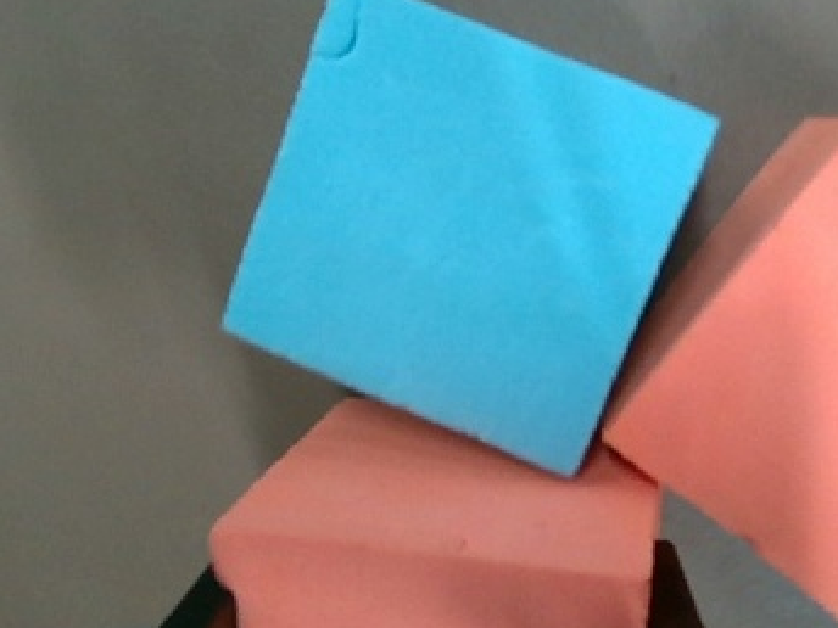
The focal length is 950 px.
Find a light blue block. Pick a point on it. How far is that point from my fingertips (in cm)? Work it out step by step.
Where the fingertips would meet: pixel (450, 613), depth: about 16.4 cm
Light blue block: pixel (478, 195), depth: about 14.2 cm
Ahead = object depth - fingertip depth = 14.2 - 16.4 = -2.2 cm
Right of the fingertips: about 0.6 cm
Down from the fingertips: about -7.1 cm
Distance = sqrt(ahead^2 + right^2 + down^2) = sqrt((-2.2)^2 + 0.6^2 + (-7.1)^2) = 7.5 cm
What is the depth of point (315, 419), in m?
0.21
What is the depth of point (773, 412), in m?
0.14
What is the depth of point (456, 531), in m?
0.13
